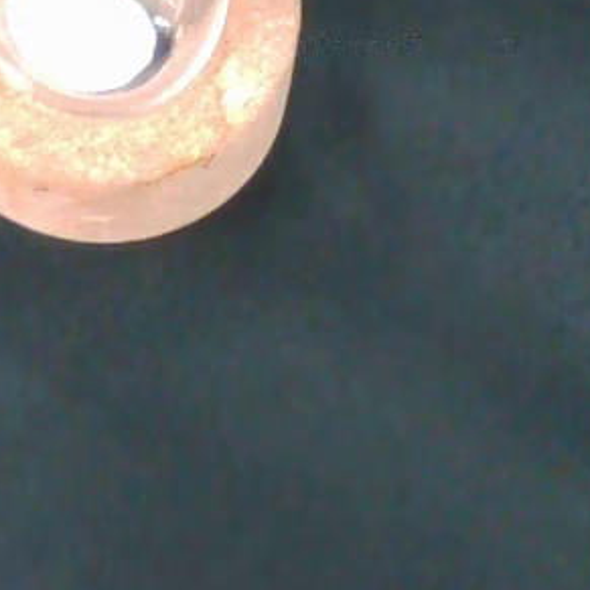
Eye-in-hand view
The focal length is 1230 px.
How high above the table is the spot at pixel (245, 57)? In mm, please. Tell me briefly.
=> The spot at pixel (245, 57) is 30mm above the table.
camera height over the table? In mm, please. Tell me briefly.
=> The lens's height over the table is 239mm.
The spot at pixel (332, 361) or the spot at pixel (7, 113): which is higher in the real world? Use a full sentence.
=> Of the spot at pixel (332, 361) and the spot at pixel (7, 113), the spot at pixel (7, 113) is higher.
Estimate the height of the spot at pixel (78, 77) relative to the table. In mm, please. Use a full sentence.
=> Measured up from the table, the spot at pixel (78, 77) is at 34mm.
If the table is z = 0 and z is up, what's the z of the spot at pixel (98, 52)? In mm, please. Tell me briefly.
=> The spot at pixel (98, 52) is 36mm above the table.
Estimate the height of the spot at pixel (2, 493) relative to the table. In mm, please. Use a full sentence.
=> Relative to the table, the height of the spot at pixel (2, 493) is 0mm.
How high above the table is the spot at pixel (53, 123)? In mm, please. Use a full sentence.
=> Relative to the table, the height of the spot at pixel (53, 123) is 30mm.
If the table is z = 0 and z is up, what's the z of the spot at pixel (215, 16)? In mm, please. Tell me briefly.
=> The spot at pixel (215, 16) is 33mm above the table.
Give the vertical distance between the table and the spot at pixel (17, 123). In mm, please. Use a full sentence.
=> Relative to the table, the height of the spot at pixel (17, 123) is 30mm.
